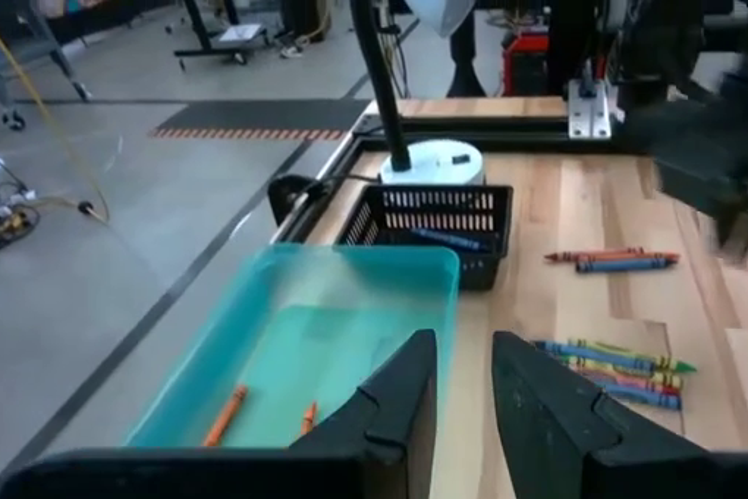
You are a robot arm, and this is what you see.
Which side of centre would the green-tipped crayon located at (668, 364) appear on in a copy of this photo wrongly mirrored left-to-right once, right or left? Left.
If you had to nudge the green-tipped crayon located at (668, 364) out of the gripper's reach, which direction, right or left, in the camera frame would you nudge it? Right.
